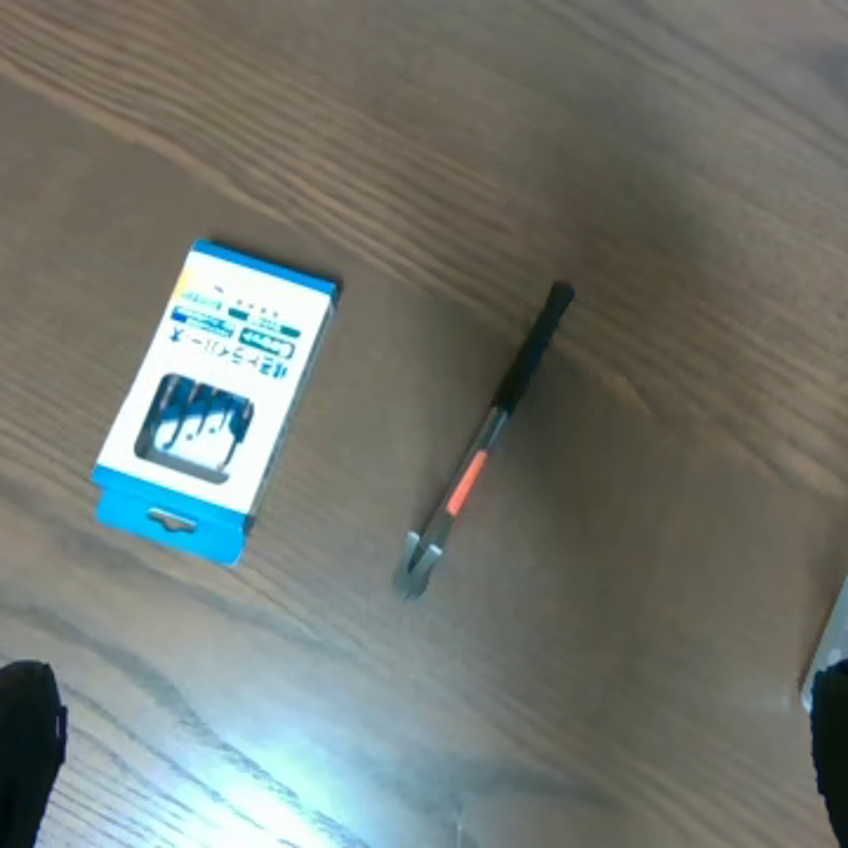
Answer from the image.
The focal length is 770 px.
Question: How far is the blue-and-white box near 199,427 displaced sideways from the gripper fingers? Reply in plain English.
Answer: For the blue-and-white box: 11.8 cm left.

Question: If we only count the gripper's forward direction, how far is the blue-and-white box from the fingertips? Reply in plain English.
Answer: Roughly 26.4 cm ahead of the tips.

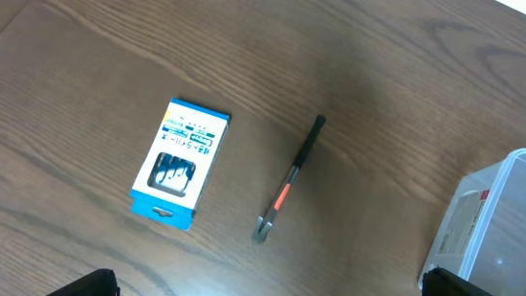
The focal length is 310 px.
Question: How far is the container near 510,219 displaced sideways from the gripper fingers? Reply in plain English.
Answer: For the container near 510,219: 31.4 cm right.

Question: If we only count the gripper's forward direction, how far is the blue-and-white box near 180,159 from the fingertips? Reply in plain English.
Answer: Roughly 27.4 cm ahead of the tips.

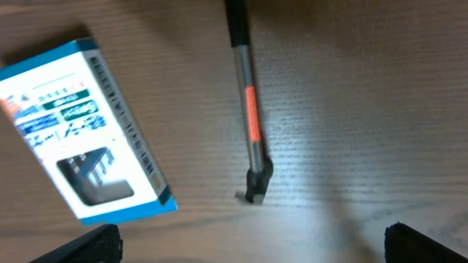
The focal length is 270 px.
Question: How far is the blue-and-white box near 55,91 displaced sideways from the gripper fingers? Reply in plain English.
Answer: For the blue-and-white box: 13.5 cm left.

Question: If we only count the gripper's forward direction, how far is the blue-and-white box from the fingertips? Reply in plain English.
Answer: Roughly 10.7 cm ahead of the tips.

